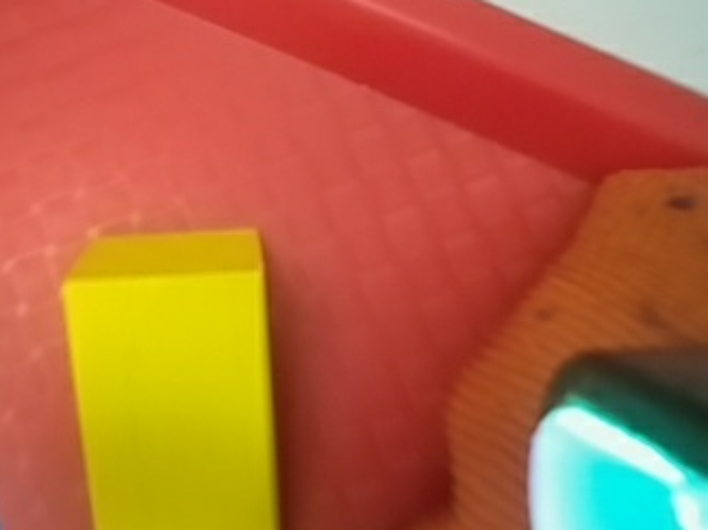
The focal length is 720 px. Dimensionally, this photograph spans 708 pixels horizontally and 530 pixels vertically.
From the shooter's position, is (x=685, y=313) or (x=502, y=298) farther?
(x=502, y=298)

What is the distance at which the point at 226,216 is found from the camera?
128mm

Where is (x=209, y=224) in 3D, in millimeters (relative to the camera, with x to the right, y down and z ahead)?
(-26, -7, 127)

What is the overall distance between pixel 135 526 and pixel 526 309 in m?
0.068

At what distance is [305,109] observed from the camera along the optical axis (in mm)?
132

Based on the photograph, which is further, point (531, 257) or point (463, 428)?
point (531, 257)

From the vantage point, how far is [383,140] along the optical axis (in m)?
0.133

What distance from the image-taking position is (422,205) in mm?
132

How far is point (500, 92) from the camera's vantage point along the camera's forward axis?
125mm

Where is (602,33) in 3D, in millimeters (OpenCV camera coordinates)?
(50, -46, 143)

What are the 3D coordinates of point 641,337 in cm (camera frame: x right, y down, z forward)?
(3.7, 0.9, 9.6)

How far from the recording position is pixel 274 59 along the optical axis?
0.434 feet

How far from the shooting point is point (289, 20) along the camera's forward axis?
12.6 centimetres

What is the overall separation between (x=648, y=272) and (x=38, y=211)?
0.100m

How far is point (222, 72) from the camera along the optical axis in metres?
0.131

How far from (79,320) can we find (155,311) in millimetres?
11

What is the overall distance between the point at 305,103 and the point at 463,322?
1.93 inches

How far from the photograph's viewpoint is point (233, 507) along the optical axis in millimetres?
112

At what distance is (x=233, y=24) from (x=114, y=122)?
0.029 meters

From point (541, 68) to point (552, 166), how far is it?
0.020 meters
